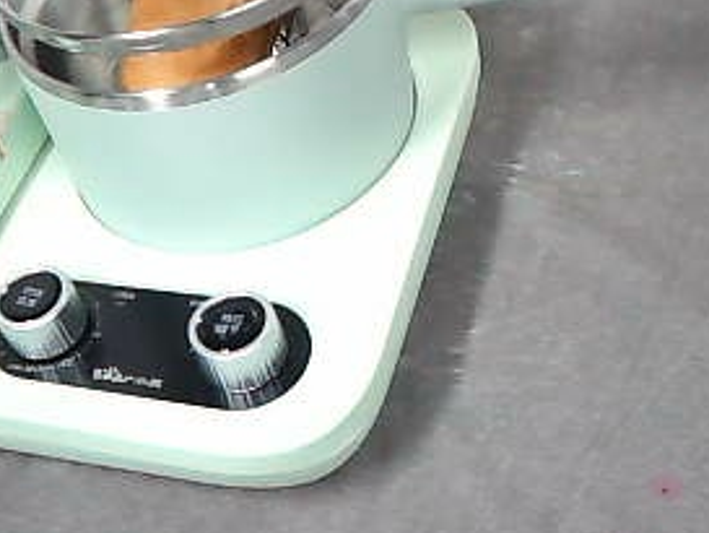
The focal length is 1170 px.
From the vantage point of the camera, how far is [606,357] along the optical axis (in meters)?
0.47

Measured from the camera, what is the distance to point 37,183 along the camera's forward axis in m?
0.52

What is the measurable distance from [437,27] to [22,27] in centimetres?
19.4

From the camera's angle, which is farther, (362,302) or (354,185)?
(354,185)

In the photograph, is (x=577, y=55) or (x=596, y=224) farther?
(x=577, y=55)

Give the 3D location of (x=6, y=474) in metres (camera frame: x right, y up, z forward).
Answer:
(-0.147, -0.088, 0.480)

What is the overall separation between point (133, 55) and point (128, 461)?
0.15 meters

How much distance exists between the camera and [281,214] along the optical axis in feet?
1.51

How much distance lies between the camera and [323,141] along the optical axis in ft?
1.46

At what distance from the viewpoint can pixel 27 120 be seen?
0.52 m

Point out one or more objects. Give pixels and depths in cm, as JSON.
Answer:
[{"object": "steamer", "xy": [237, 141], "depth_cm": 42.7}, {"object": "tan-brown potato", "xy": [198, 9], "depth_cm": 43.2}]

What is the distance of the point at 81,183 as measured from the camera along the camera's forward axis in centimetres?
47.7

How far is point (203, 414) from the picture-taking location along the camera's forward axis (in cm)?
41.7

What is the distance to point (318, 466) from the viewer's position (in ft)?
1.36

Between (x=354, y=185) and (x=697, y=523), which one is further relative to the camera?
(x=354, y=185)

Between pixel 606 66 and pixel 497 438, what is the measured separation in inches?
8.51

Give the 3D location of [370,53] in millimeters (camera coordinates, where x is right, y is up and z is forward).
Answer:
(5, 79, 444)

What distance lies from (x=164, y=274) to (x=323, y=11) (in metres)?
0.12
